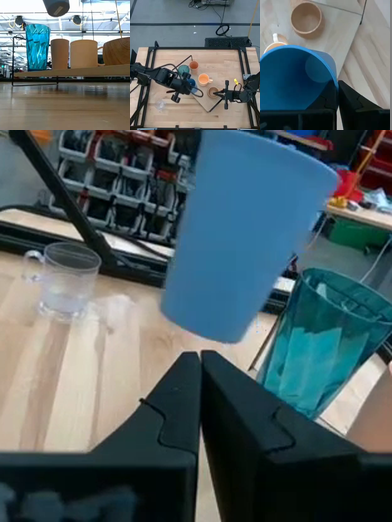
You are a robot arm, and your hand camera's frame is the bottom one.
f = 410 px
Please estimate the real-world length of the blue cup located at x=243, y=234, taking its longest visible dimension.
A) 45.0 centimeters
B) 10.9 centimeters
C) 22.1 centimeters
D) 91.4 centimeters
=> B
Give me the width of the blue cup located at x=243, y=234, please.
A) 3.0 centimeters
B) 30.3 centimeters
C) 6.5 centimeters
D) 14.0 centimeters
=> C
